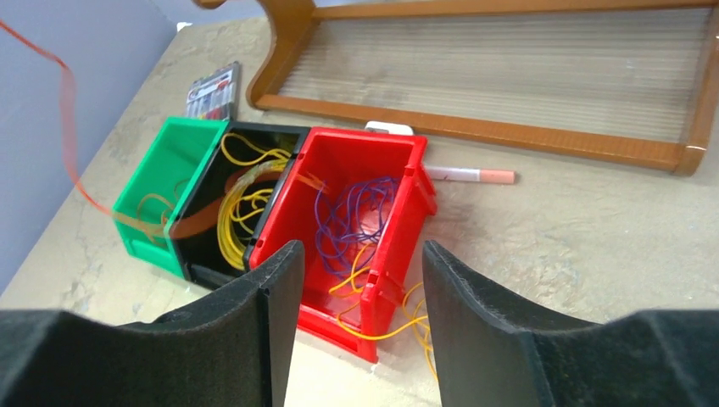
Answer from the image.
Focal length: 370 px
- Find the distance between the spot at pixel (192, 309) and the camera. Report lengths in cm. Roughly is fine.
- 8 centimetres.
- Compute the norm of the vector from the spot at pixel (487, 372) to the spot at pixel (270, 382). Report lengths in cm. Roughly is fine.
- 6 centimetres.
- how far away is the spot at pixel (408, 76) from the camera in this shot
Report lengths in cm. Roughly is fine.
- 45 centimetres.
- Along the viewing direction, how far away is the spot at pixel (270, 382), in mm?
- 97 millimetres.
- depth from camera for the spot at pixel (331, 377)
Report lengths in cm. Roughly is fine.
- 33 centimetres.
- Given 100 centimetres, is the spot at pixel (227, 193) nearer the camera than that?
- Yes.
